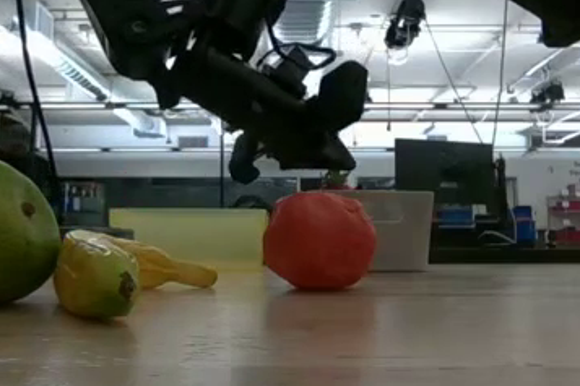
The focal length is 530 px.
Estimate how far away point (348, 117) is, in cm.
45.2
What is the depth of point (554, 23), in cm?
37.9
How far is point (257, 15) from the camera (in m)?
0.482
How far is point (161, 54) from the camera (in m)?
0.452
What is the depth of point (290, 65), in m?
0.523
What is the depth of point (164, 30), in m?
0.443
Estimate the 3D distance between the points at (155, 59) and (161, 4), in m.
0.046
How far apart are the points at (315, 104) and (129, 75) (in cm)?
17.4
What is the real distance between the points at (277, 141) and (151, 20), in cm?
15.6
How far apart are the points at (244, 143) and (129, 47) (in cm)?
17.1
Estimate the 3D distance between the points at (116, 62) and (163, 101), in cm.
5.5
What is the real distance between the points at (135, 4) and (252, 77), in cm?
11.6
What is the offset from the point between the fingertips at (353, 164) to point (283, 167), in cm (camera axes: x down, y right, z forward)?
0.4, -7.5, -2.6
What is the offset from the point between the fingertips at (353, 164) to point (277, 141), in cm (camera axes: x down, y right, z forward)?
-2.0, -8.1, -6.1
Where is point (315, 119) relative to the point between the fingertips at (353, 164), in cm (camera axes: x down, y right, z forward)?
-3.8, -4.6, -9.8
